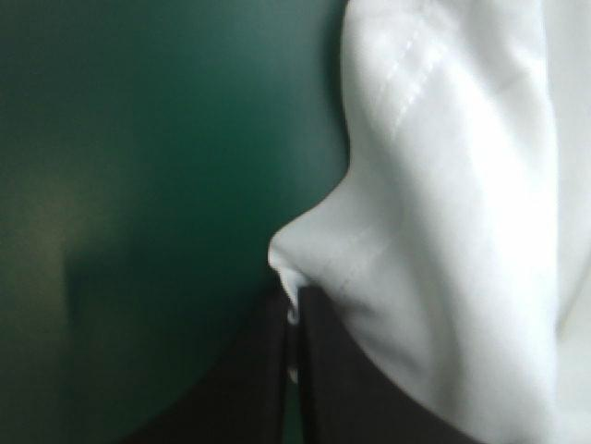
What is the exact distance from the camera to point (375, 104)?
10.2 cm

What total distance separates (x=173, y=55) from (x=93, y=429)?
0.321 ft

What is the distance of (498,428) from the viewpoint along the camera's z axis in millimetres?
116

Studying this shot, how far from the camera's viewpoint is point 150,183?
0.11 meters

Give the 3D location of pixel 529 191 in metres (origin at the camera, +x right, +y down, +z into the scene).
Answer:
(0.057, -0.002, 0.111)

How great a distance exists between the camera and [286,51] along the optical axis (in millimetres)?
105

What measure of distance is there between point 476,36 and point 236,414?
9.2cm

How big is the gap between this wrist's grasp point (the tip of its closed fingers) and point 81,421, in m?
0.06

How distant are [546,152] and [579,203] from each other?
0.02 metres

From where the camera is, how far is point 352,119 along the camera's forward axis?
0.11 m

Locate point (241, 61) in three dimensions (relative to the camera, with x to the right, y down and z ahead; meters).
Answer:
(-0.011, -0.031, 0.104)

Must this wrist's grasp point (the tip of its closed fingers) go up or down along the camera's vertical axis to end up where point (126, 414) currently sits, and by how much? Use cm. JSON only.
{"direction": "down", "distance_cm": 2.5}

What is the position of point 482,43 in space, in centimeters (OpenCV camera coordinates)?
(4.3, -3.5, 10.4)

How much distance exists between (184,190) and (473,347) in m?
0.08

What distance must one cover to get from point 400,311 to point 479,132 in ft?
0.15

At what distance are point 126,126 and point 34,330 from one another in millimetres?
56

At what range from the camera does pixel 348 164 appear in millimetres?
112

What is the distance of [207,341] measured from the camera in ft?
0.39

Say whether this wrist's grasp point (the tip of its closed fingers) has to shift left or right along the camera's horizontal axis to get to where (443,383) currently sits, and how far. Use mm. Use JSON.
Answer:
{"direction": "right", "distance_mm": 37}

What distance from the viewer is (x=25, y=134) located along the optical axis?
10.3 cm

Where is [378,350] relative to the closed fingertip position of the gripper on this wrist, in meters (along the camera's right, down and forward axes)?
(0.021, 0.008, -0.001)

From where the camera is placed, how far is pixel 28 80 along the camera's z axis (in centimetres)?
10.0
